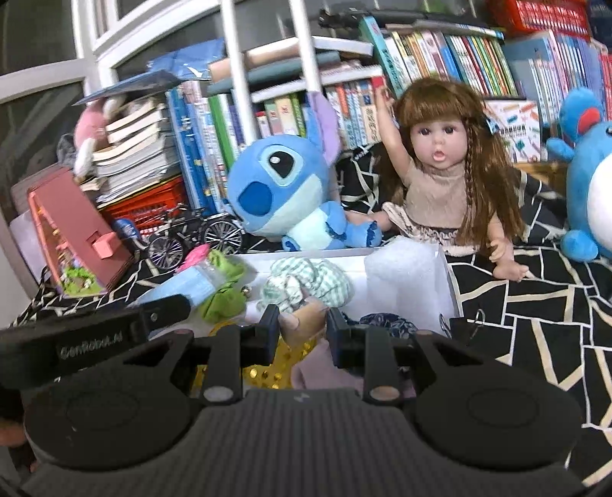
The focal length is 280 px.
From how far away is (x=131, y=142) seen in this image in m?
0.41

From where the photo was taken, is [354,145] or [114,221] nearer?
[354,145]

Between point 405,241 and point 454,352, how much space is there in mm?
202

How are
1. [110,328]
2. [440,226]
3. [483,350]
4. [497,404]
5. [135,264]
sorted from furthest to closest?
[135,264]
[440,226]
[483,350]
[110,328]
[497,404]

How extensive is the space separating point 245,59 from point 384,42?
0.22m

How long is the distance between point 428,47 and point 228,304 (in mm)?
473

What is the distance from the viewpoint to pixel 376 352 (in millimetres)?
76

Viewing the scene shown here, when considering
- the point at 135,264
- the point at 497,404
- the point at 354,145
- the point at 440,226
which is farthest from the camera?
the point at 135,264

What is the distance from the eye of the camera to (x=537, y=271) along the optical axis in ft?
0.83

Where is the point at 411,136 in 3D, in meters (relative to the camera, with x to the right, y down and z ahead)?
(0.123, -0.121, 0.289)

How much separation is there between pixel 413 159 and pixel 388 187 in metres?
0.08

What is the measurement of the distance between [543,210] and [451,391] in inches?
16.19

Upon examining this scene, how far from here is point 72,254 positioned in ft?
1.35

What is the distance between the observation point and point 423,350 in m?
0.07

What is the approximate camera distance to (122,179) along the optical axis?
453mm

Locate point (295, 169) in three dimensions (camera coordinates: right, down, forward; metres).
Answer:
(-0.008, -0.084, 0.319)

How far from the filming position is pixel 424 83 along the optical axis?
25.9 cm

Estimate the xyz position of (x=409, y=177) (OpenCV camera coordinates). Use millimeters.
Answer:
(130, -81, 325)

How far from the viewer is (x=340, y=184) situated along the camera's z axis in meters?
0.42

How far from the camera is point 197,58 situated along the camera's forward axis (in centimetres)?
51.3

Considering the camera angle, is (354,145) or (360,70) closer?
(360,70)

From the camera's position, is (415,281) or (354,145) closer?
(415,281)

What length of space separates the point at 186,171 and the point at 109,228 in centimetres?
21.1
